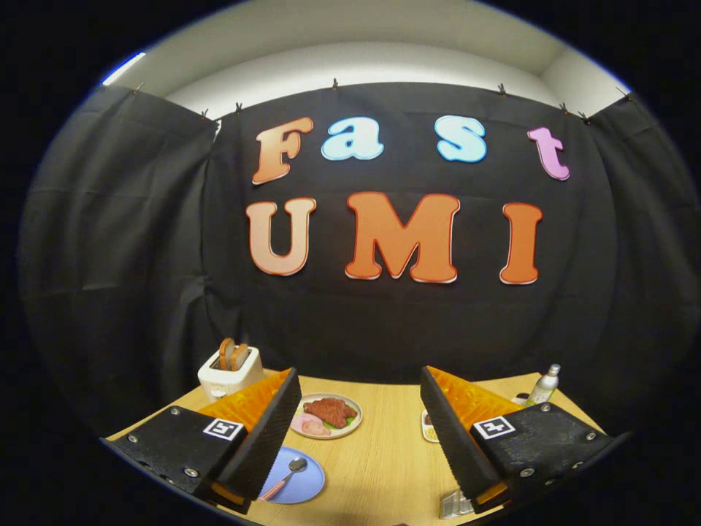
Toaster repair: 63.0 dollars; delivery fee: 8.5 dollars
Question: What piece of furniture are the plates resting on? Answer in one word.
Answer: Table

Question: Is the spot at <329, 371> nearer the camera than the small white bottle at <543, 386>, or is it the reverse? Answer in a sentence.
Answer: The nearer one is the small white bottle at <543, 386>.

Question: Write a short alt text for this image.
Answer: A gripper over a table of food and dishes, with colourful letters on a black curtain behind.

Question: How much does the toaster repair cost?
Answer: The toaster repair costs 63.0 dollars.

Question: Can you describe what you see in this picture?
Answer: Two gripper fingers with orange inner parts reach over a wooden table holding plates, food, a toaster with bread and a bottle, in front of a black curtain with letters spelling "Fast UMI".

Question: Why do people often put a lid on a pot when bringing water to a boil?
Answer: A lid keeps heat and steam in, so the water boils faster.

